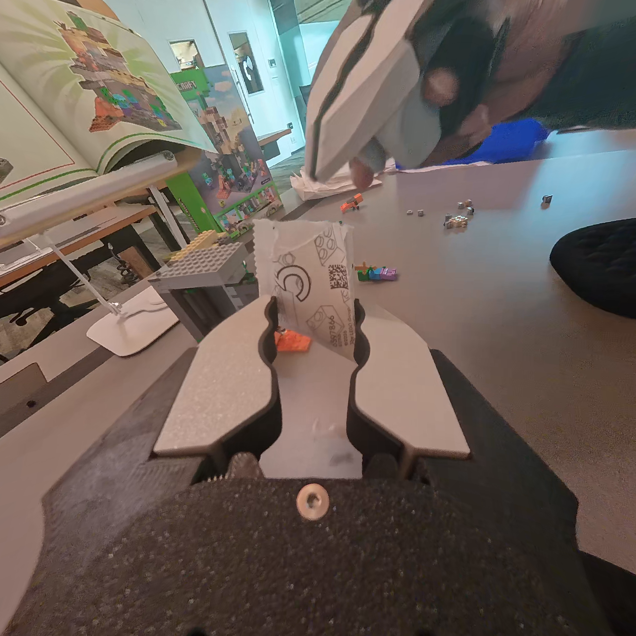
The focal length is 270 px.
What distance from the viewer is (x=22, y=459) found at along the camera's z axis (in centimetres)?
24.9

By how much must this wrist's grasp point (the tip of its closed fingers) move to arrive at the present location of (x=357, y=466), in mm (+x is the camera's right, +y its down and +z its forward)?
(27, 103, 25)

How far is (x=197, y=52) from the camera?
4106 mm

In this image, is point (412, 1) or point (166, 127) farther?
point (166, 127)

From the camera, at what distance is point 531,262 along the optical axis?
0.27m

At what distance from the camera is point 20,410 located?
1.006 ft

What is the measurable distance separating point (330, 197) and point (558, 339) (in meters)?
0.52

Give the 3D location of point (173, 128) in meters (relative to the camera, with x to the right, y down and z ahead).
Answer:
(-0.185, -0.242, 0.340)

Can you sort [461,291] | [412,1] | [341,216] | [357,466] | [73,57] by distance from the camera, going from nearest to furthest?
[412,1] → [357,466] → [461,291] → [73,57] → [341,216]

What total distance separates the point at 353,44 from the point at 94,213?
7.442 ft

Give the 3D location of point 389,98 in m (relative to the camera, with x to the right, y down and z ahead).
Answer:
(0.029, -0.090, 0.109)

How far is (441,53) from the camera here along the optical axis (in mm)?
113

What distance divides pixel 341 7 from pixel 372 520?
23.308ft

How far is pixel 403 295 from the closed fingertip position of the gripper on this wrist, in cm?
16.7

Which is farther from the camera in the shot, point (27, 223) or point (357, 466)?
point (27, 223)

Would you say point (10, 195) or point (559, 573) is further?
point (10, 195)

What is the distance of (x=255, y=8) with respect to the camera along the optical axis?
4.59 metres

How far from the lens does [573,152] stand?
447mm

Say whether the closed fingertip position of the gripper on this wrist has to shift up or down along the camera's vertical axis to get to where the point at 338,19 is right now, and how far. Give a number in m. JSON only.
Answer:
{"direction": "up", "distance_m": 5.193}

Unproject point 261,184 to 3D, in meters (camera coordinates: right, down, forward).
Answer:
(-0.125, -0.297, 0.594)

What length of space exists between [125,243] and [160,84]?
4.498 ft

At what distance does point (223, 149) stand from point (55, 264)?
59.49 inches

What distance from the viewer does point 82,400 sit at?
29.0 cm

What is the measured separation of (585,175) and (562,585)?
0.53 m

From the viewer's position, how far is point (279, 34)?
4966 millimetres

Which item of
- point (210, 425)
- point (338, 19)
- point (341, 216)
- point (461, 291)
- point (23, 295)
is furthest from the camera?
point (338, 19)

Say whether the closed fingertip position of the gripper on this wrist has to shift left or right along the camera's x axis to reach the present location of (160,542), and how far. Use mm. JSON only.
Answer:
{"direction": "left", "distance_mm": 24}
